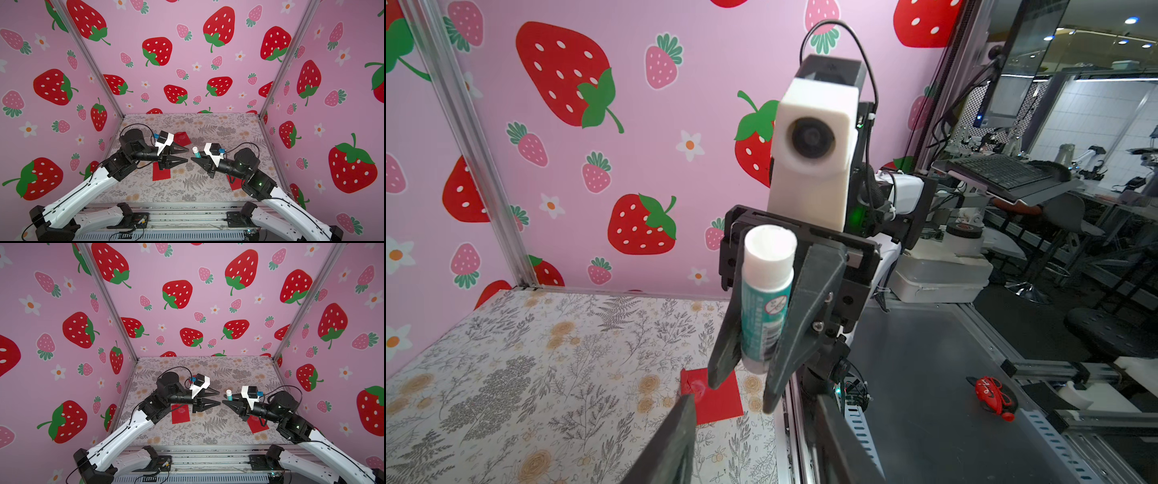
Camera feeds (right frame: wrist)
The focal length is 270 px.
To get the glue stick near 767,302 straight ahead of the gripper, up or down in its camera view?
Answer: up
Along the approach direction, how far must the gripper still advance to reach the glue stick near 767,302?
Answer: approximately 0.026 m
